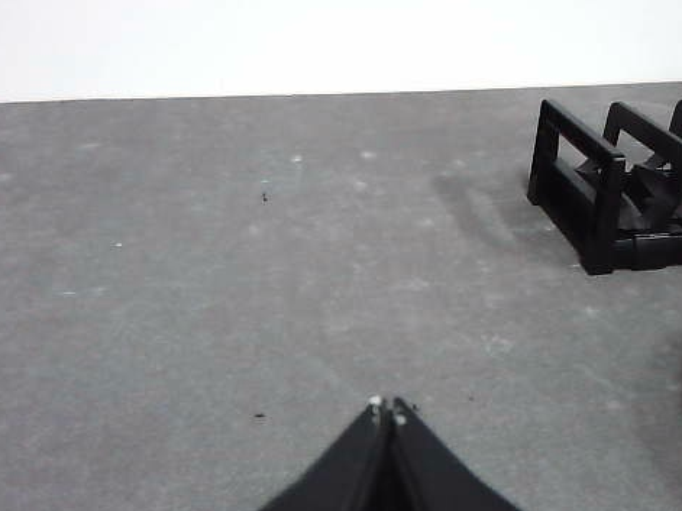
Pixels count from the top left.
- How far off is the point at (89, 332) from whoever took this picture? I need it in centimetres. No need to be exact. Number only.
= 37
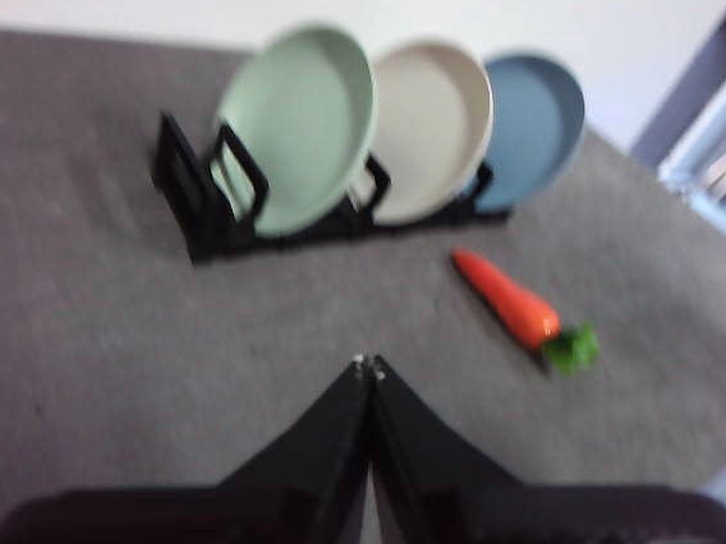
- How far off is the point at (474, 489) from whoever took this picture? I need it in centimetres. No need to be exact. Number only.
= 6
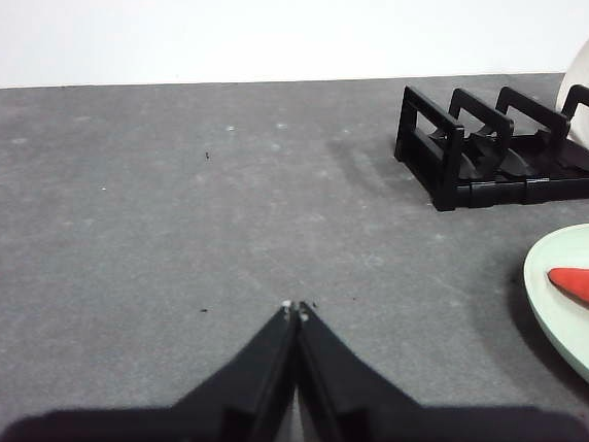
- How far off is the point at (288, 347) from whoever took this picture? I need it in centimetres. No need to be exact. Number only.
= 11
